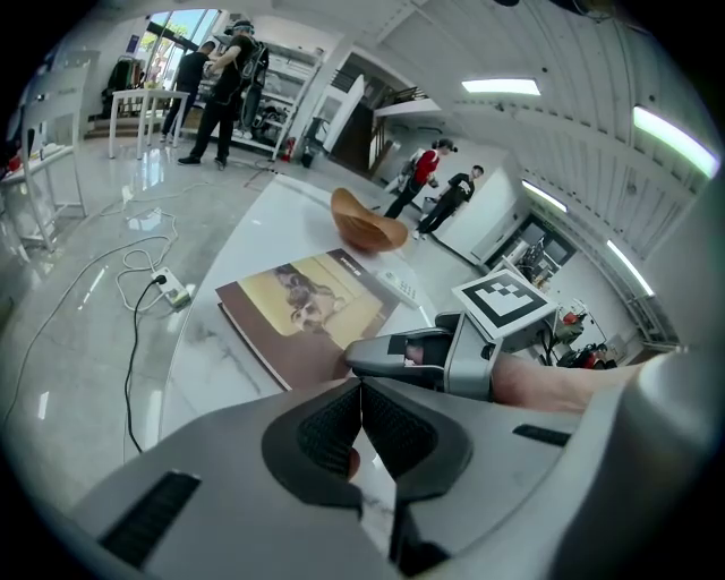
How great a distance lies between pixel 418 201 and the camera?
13.823ft

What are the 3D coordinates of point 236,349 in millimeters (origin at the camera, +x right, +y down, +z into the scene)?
(-125, 56, 145)

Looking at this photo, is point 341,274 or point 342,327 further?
point 341,274

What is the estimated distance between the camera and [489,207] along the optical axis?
3459mm

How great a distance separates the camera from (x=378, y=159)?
4.81 meters

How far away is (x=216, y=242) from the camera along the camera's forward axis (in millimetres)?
782

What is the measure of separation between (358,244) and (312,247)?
108 mm

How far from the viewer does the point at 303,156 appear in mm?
2852

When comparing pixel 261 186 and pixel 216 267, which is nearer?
pixel 216 267

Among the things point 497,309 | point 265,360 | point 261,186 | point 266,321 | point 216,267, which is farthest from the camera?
point 261,186

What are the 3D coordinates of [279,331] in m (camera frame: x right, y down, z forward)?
(-0.081, 0.037, 0.157)

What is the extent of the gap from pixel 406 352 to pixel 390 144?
6.52 m

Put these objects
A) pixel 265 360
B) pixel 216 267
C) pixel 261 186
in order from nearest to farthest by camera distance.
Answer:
pixel 265 360
pixel 216 267
pixel 261 186

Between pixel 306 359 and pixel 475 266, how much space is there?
5675mm

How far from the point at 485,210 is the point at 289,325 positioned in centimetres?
504.6

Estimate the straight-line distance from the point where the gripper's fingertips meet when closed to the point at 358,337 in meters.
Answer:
0.10

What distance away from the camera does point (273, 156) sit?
2.33m

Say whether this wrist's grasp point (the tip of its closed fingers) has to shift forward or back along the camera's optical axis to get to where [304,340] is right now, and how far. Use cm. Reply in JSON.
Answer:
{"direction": "forward", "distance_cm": 5.5}

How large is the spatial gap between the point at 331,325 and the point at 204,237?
1.09 metres

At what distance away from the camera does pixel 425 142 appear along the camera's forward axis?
13.219 feet

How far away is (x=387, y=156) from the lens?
4.71m

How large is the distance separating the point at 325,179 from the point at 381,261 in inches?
131.61

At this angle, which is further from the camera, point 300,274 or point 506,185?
point 506,185

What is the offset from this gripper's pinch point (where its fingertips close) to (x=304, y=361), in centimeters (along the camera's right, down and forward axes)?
(-6.2, 1.1, 4.1)

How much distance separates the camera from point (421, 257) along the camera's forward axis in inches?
99.60

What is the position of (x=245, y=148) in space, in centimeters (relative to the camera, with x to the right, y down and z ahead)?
(-211.5, -262.4, 221.0)

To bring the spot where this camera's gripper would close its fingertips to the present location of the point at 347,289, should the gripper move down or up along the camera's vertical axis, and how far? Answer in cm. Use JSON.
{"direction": "up", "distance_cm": 5.9}
